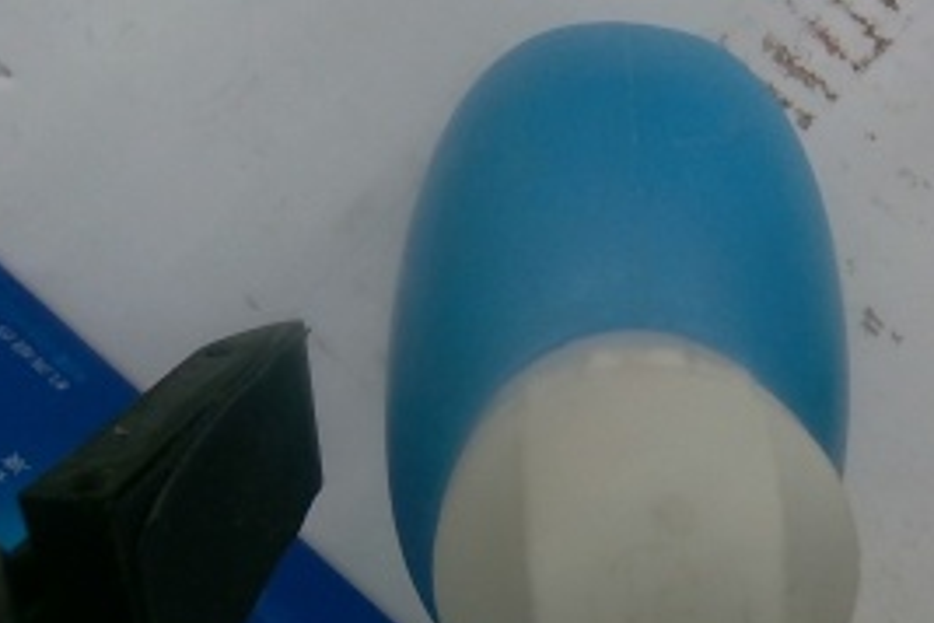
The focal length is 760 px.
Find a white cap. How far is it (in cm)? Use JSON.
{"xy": [648, 540], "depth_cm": 5.0}
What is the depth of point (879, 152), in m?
0.238
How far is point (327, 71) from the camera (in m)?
0.232
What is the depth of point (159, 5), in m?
0.229
